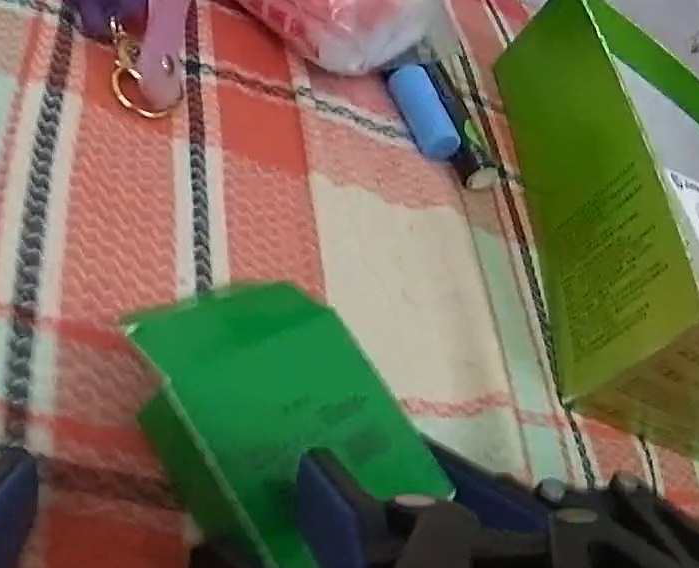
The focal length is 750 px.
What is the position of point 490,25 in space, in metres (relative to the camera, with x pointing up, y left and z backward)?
(0.154, -0.092, -0.433)

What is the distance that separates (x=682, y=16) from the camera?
548 millimetres

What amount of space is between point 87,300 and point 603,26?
31.4 centimetres

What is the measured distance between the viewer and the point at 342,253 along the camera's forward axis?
0.24 m

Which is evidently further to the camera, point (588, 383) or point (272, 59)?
point (272, 59)

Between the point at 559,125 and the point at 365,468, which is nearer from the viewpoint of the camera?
the point at 365,468

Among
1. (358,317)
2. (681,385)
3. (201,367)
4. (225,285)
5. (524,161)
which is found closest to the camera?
(201,367)

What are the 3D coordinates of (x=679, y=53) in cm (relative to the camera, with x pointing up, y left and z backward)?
(19.2, -29.4, -58.1)

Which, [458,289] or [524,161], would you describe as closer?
[458,289]

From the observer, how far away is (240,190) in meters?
0.23

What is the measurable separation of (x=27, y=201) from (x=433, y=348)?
133 millimetres

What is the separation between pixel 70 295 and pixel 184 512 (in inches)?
2.42

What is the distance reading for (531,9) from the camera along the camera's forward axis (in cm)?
49.9

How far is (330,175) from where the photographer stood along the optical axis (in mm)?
259

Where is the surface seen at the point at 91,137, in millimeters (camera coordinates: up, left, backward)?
(44, 75, -209)

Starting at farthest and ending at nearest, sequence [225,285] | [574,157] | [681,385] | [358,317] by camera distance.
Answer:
[574,157], [681,385], [358,317], [225,285]

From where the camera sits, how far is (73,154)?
0.20 metres

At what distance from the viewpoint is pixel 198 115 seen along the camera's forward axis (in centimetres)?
24.3

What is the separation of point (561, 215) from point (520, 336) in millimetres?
64

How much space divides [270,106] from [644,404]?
0.584ft

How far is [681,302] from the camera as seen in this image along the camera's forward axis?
0.23m

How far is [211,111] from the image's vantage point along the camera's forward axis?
24.7 cm
